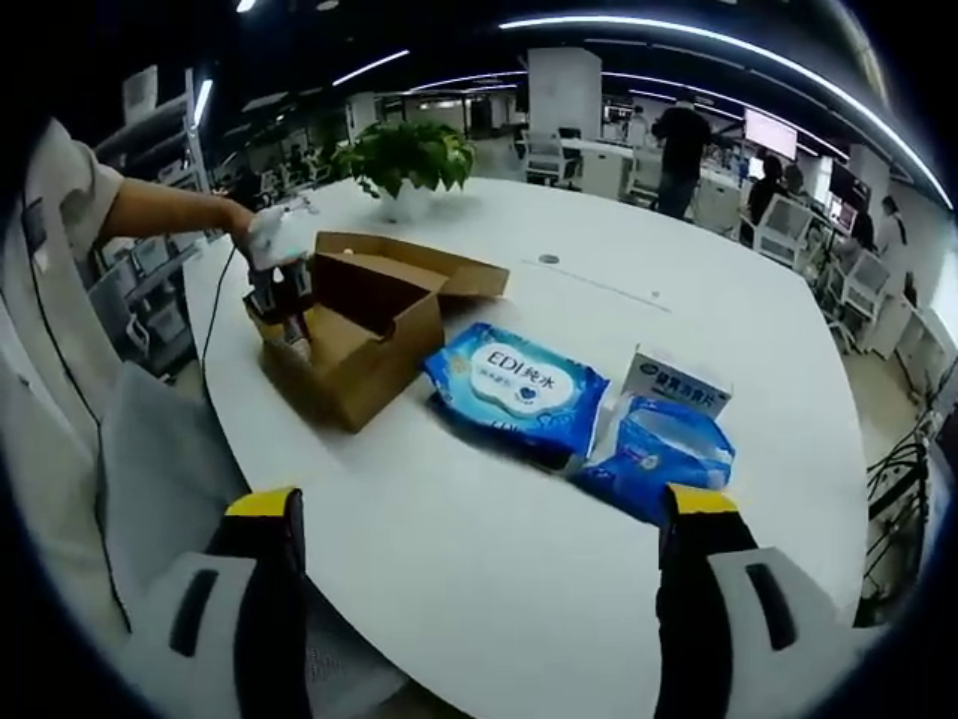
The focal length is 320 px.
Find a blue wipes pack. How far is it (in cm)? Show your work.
Location: (503, 382)
Endpoints: (435, 353), (595, 422)
Span in pixels = √((595 - 435)² + (422 - 353)²) = 174 px
Physical span ≈ 17.3 cm
Depth = focal length × physical span / span in pixels = 320 × 17.3 / 174 = 31.8 cm
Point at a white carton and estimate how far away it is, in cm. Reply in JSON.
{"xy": [656, 375], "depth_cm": 28.8}
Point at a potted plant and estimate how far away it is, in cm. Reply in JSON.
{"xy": [400, 161], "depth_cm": 64.5}
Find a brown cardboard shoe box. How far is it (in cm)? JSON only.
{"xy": [374, 321], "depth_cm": 44.6}
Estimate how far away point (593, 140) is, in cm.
425.5
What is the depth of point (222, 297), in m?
0.605
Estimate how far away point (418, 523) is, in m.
0.241
